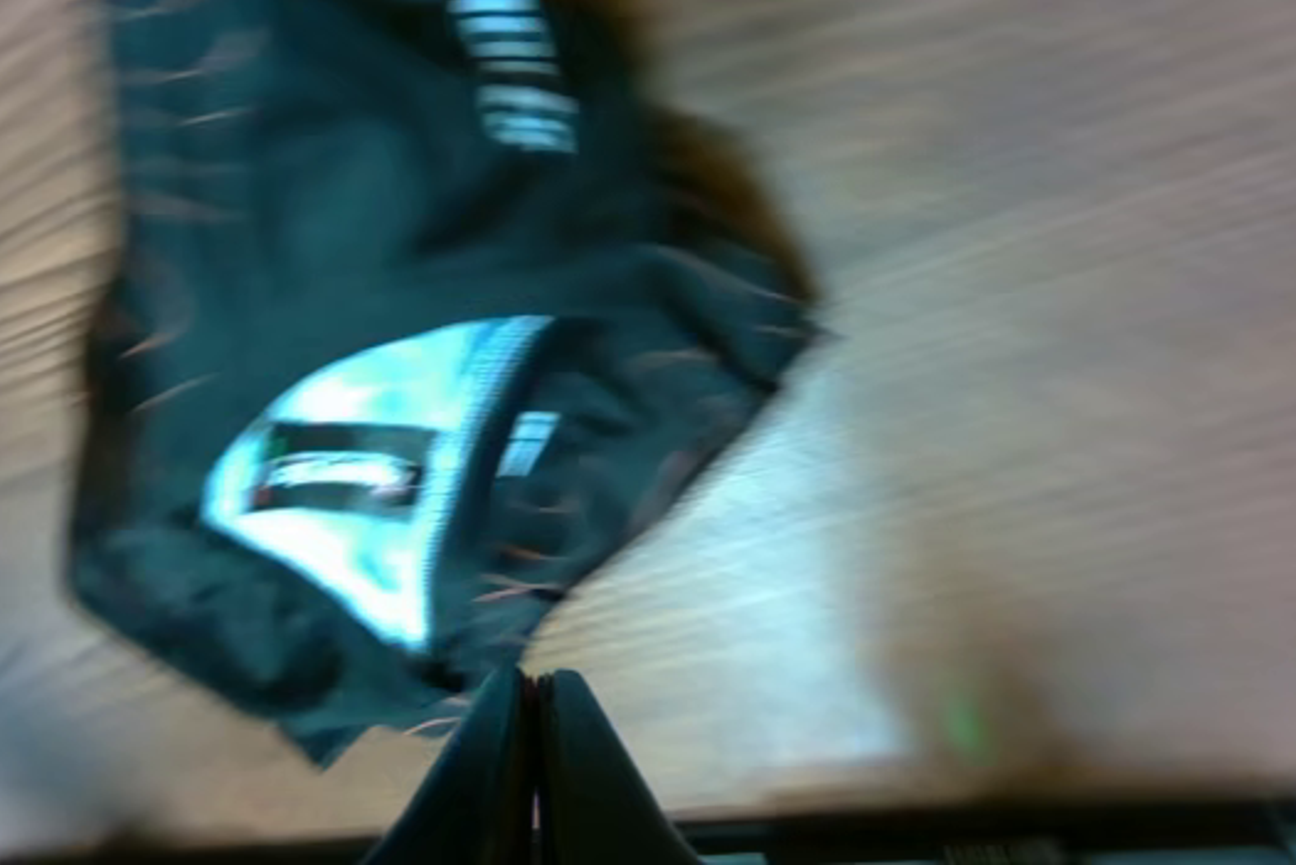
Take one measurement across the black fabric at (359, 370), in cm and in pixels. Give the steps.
True size ≈ 21.0 cm
Opposite edges: (87, 354), (768, 396)
Apparent size = √((768 - 87)² + (396 - 354)²) = 682 px
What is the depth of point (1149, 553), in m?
0.255
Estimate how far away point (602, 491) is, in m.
0.236
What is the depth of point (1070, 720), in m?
0.312
